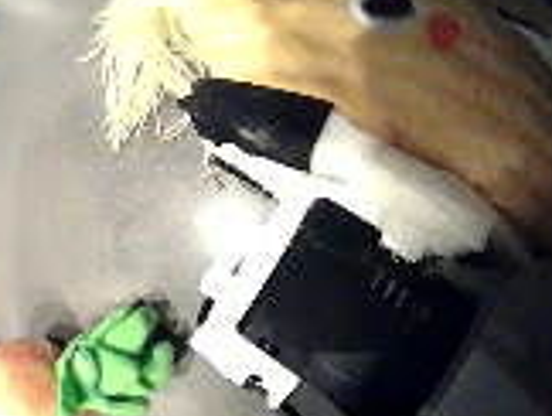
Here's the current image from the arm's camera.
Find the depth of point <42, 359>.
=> 0.080m
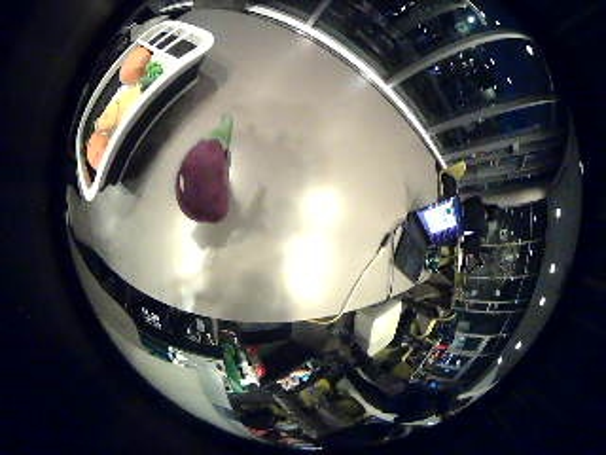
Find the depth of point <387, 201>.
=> 0.515m
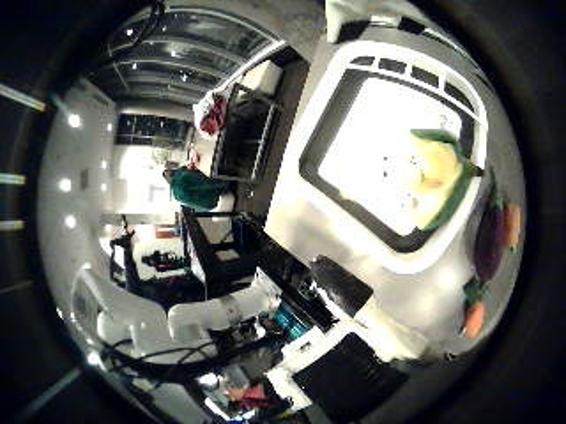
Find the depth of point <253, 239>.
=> 1.354m
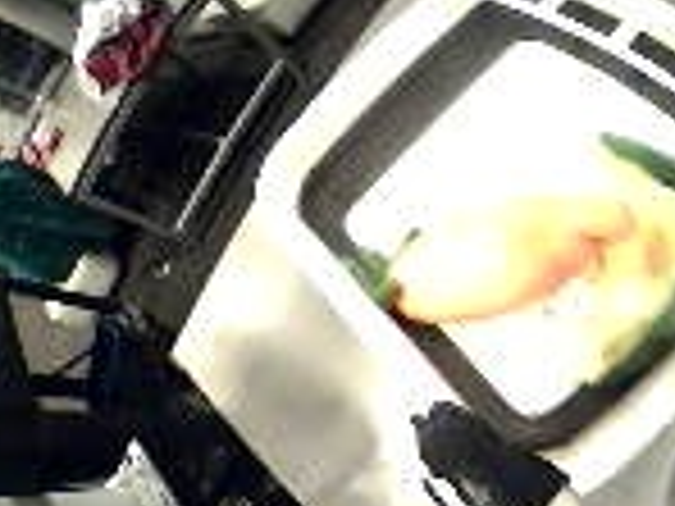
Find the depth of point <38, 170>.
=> 1.363m
